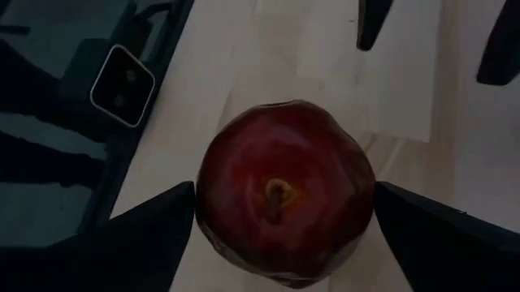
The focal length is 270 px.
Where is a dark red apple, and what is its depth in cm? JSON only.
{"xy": [286, 182], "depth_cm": 8.9}
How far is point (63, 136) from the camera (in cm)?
20.8
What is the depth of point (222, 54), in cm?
20.9
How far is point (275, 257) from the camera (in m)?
0.088
